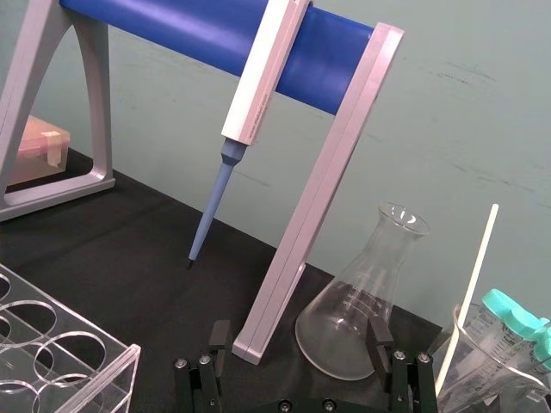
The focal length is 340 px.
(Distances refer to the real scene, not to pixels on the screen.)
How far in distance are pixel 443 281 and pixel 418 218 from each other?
0.454 meters

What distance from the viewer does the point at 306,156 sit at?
66.7cm

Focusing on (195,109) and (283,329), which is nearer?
(283,329)

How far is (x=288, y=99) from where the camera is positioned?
64.1 cm

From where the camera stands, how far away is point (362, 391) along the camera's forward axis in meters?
0.295

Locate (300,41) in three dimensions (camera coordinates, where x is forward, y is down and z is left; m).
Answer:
(0.250, -0.126, -0.016)

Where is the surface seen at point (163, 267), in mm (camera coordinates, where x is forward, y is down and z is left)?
(353, 58, 121)

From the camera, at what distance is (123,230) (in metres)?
0.385

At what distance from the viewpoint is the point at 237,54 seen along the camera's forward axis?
0.262 meters

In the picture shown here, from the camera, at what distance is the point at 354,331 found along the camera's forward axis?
0.273 meters

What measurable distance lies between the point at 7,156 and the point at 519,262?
754 mm

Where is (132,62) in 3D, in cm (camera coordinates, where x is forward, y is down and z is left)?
(73.9, -32.9, 32.2)

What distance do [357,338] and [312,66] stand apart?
0.215 metres

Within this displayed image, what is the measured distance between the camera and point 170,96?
0.736m

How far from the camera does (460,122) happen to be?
1.863 feet

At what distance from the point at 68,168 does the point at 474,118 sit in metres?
0.631

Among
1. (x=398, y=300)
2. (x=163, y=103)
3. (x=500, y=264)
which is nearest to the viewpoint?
(x=500, y=264)

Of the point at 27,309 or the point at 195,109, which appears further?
the point at 195,109

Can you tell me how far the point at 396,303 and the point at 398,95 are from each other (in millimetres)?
408

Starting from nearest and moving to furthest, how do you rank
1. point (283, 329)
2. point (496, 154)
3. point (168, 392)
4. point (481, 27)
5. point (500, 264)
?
point (168, 392) → point (283, 329) → point (481, 27) → point (496, 154) → point (500, 264)

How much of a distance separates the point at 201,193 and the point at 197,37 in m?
0.546

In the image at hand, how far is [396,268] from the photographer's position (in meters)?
0.274

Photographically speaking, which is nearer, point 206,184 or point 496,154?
point 496,154
